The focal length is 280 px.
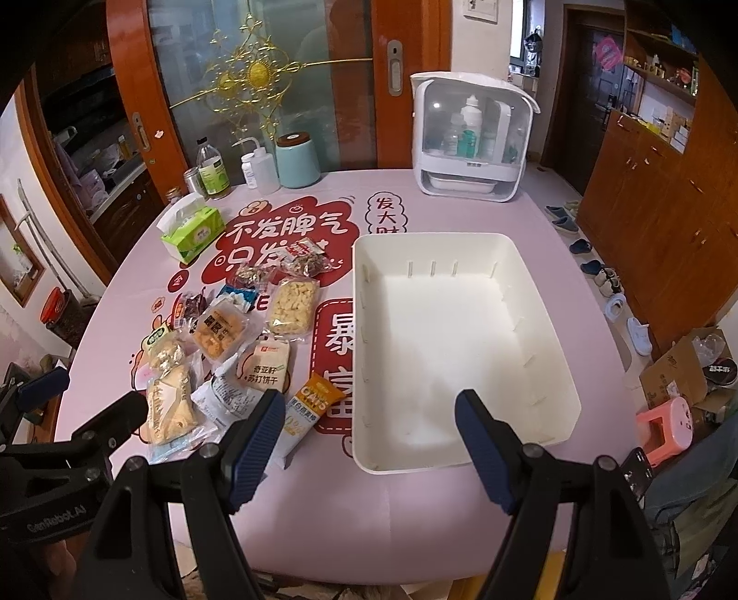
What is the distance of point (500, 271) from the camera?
1.385 ft

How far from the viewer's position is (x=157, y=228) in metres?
0.64

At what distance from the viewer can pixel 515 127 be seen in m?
0.44

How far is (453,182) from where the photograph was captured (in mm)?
572

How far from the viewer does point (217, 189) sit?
657mm

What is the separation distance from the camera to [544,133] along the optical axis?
2158 mm

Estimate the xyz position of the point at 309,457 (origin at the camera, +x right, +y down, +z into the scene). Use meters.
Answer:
(-0.072, 0.167, 0.304)

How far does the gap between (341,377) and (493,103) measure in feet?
2.02

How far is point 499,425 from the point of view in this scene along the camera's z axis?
3.47 inches

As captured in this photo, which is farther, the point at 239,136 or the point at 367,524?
the point at 239,136

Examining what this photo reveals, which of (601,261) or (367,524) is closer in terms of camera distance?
(367,524)

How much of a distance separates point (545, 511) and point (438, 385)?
1.000 feet

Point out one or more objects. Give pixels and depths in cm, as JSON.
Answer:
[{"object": "smooth white rectangular bin", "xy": [544, 434], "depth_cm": 28.5}, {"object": "pink bench", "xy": [369, 517], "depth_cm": 26.0}]

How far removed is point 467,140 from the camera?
0.51 meters

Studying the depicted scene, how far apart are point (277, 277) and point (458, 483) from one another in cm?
42.3

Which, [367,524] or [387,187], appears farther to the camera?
[387,187]

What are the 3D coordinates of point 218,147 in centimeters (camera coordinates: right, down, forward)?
(-45.6, -51.6, 64.7)

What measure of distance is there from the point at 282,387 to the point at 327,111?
702mm
